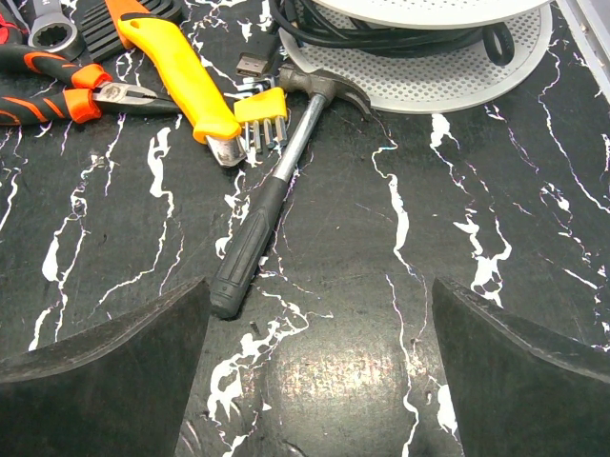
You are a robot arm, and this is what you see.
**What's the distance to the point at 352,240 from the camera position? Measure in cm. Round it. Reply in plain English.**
The point at 352,240 has a depth from the camera of 23 centimetres.

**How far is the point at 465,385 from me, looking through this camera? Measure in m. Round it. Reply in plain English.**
The distance between the lens and the point at 465,385 is 0.11 metres.

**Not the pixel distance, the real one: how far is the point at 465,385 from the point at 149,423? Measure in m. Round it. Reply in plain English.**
The distance of the point at 465,385 from the point at 149,423 is about 0.08 metres.

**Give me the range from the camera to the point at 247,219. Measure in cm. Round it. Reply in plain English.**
The depth of the point at 247,219 is 23 centimetres.

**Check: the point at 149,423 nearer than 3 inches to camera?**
No.

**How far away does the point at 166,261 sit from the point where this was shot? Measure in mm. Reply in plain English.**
Relative to the camera, the point at 166,261 sits at a depth of 233 millimetres.

